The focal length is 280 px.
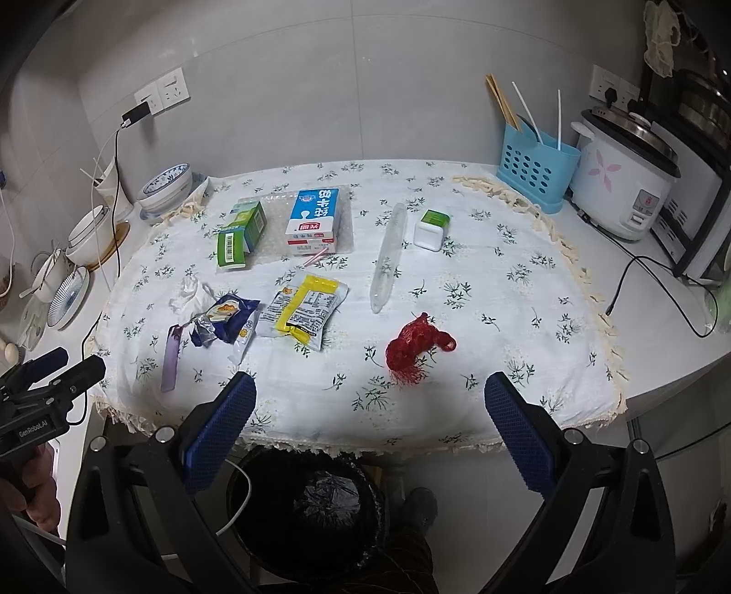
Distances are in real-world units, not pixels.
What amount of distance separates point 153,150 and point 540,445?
2.881 feet

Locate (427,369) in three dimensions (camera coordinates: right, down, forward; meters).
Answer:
(0.057, 0.075, 0.284)

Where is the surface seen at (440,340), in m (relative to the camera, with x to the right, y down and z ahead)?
(0.071, 0.045, 0.288)

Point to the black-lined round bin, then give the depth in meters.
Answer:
(301,507), 0.538 meters

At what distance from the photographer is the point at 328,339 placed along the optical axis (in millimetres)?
313

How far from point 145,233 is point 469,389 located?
72.7 centimetres

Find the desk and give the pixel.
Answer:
(502, 329)

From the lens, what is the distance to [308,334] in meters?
0.301

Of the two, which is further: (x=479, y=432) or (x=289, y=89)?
(x=289, y=89)

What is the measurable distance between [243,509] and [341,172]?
2.286 feet

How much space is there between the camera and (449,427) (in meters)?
0.245

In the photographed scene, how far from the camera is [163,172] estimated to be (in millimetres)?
512

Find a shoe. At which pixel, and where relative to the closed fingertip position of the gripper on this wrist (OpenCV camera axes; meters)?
(418, 509), offset (0.153, 0.676, 0.617)

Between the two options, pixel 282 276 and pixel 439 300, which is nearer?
pixel 439 300

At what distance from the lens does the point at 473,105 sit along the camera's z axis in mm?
457

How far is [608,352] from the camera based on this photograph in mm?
268

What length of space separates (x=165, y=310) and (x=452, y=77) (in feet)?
2.169

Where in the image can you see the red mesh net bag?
[413,347]

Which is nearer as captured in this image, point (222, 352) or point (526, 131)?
point (222, 352)

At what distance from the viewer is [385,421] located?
25.1 cm

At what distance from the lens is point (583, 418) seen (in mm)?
236
